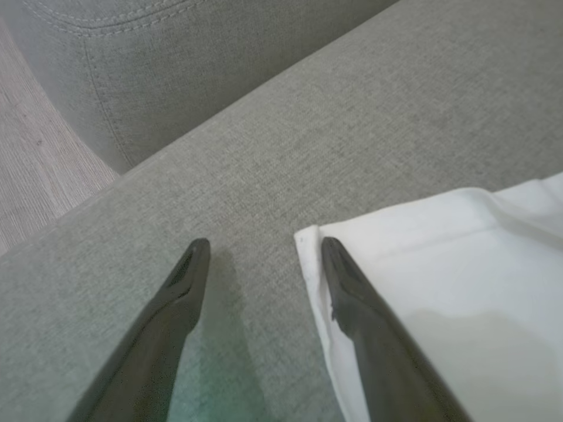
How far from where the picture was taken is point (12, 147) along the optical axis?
497mm

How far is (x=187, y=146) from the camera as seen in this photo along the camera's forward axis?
13.1cm

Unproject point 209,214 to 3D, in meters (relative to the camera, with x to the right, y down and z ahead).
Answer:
(-0.029, 0.002, 0.115)

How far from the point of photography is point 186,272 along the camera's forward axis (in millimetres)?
86

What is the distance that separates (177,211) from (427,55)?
0.458ft

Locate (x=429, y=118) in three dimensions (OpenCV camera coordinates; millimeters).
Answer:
(64, -40, 128)

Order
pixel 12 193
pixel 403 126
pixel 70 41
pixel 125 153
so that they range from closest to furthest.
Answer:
1. pixel 403 126
2. pixel 70 41
3. pixel 125 153
4. pixel 12 193

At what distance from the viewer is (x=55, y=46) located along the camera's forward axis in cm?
18.6

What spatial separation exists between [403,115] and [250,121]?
68 mm

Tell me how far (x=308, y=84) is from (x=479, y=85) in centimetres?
7.8

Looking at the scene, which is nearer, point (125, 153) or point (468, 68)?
point (468, 68)

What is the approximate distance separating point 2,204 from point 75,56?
462 mm

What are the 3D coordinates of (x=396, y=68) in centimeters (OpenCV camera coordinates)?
(5.5, -6.9, 14.2)

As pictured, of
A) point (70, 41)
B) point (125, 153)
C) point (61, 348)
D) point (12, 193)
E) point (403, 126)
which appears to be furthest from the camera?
point (12, 193)

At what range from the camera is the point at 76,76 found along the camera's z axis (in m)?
0.195

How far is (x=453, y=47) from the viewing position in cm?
14.5

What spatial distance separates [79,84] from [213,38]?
0.103 metres

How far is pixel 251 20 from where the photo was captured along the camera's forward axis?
211 mm

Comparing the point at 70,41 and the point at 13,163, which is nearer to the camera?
the point at 70,41

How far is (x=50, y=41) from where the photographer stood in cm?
18.6

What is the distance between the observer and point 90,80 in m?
0.194

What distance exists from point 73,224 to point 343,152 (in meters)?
0.121
